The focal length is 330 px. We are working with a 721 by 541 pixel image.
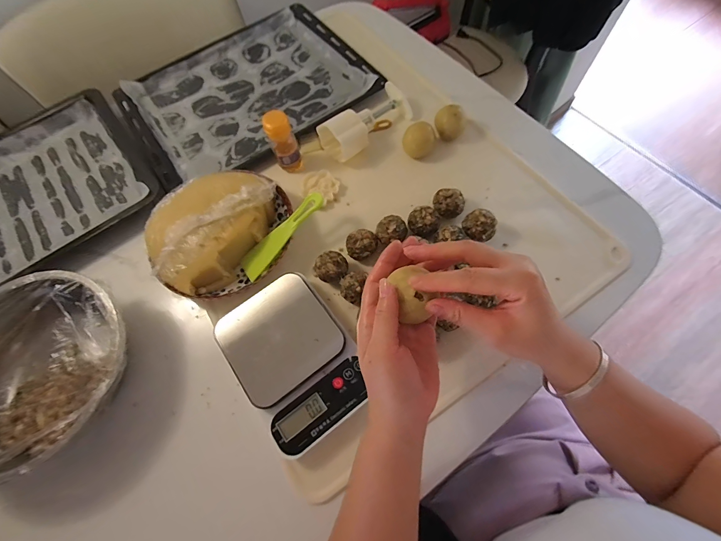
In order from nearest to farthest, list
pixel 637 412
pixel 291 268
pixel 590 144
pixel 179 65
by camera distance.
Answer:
pixel 637 412, pixel 291 268, pixel 179 65, pixel 590 144

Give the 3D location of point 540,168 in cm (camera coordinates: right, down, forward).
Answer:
(25.7, -14.5, 47.1)

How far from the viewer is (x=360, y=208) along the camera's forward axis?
1.563ft

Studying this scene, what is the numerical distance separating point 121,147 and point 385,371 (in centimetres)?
53.8

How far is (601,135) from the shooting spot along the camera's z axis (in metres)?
1.33

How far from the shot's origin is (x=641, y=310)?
1000mm

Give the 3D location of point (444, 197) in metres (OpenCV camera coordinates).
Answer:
(0.109, -0.096, 0.432)

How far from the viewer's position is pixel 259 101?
564mm

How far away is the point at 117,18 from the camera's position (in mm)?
626

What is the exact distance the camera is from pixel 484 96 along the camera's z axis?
533 mm

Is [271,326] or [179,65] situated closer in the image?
[271,326]

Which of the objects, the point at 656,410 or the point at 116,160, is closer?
the point at 656,410

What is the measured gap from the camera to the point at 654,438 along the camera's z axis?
0.29 meters

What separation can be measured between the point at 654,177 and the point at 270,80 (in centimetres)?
143.0

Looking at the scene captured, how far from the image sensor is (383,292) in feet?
0.89

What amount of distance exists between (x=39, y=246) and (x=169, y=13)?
52.0 centimetres

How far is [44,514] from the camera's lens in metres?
0.33

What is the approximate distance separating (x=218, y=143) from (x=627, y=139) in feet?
5.17

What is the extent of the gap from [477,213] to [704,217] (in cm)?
126.0

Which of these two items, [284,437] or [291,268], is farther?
[291,268]

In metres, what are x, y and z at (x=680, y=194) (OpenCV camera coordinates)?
(1.134, -0.268, 1.171)

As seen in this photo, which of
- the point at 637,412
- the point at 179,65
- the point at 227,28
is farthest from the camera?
the point at 227,28

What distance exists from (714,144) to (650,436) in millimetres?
1513
